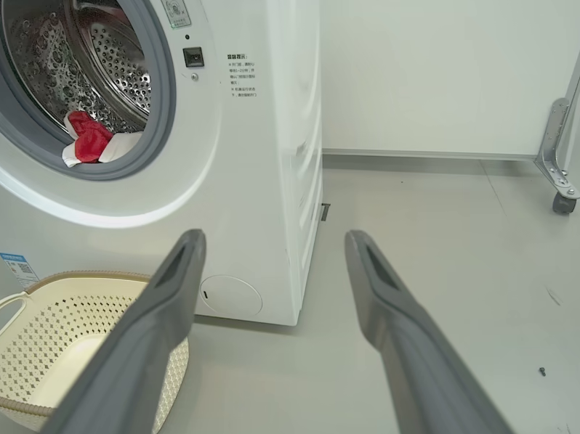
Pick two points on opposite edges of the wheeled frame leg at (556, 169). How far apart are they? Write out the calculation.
Physical size ≈ 25.1 cm
Endpoints: (550, 111), (561, 213)
Size in the image = √((561 - 550)² + (213 - 111)²) = 103 px
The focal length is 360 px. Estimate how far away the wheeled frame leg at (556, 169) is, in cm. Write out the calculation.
Depth = focal length · physical size / size in the image = 360 · 25.1 / 103 = 87.7 cm
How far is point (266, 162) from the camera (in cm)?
44.2
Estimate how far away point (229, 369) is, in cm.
59.6
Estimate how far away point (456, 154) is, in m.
0.975
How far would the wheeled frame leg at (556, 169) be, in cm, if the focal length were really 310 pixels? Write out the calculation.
Depth = focal length · physical size / size in the image = 310 · 25.1 / 103 = 75.5 cm
